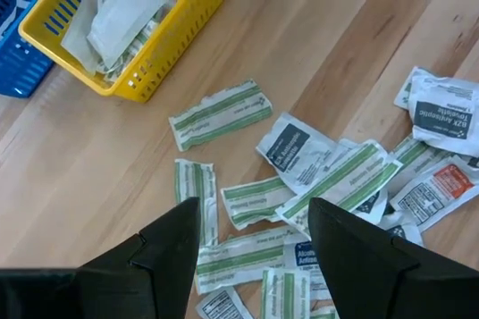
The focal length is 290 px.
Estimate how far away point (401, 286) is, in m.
0.056
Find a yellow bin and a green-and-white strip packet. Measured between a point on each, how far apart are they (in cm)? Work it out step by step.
Yellow bin: at (44, 26), depth ≈ 24.2 cm
Green-and-white strip packet: at (239, 106), depth ≈ 24.0 cm
Difference in the image plane ≈ 17.8 cm
Depth difference = 24.2 - 24.0 = 0.2 cm
Straight-line distance = sqrt(difference in the image plane^2 + depth difference^2) = sqrt(17.8^2 + 0.2^2) = 17.8 cm
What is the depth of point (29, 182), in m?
0.269
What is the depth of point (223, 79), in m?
0.251
